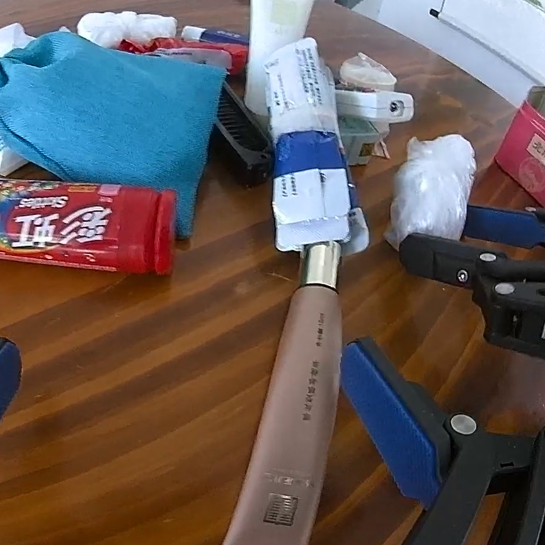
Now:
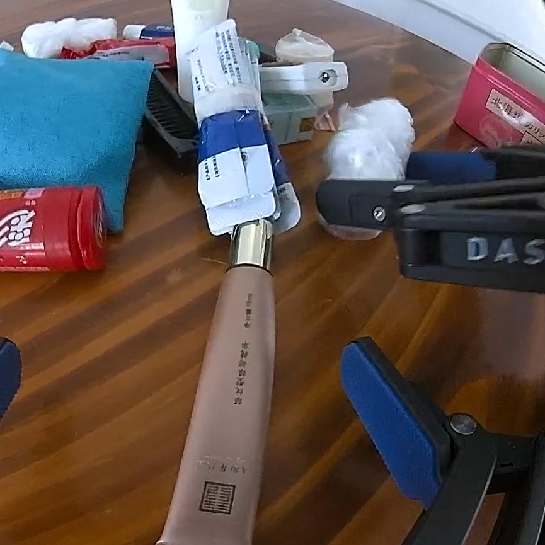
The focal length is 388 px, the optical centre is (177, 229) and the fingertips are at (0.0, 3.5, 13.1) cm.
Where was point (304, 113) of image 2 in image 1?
[366, 138]
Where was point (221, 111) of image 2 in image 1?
[300, 130]
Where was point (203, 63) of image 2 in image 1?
[283, 79]
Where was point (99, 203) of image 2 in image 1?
[174, 207]
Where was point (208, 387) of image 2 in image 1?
[277, 401]
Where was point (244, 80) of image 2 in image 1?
[323, 102]
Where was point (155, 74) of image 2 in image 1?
[224, 80]
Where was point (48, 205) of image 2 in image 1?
[126, 205]
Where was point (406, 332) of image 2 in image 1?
[449, 360]
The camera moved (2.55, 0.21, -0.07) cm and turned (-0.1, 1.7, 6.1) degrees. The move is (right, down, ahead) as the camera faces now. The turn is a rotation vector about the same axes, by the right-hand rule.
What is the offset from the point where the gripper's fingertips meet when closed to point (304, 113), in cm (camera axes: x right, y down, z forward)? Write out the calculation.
Match in image 1: (366, 138)
Lens distortion: too large to triangulate
Depth ≈ 20.7 cm
Right of the camera ≈ 7.3 cm
Down from the camera ≈ -6.7 cm
Offset = (right, down, depth) − fingertips = (7.3, -6.7, 20.7) − (0.0, 3.5, 13.1) = (7.3, -10.2, 7.6) cm
Between the fingers? no
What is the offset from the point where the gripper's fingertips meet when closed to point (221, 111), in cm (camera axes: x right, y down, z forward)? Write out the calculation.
Match in image 1: (300, 130)
Lens distortion: too large to triangulate
Depth ≈ 16.7 cm
Right of the camera ≈ 1.9 cm
Down from the camera ≈ -5.3 cm
Offset = (right, down, depth) − fingertips = (1.9, -5.3, 16.7) − (0.0, 3.5, 13.1) = (1.9, -8.8, 3.6) cm
Between the fingers? no
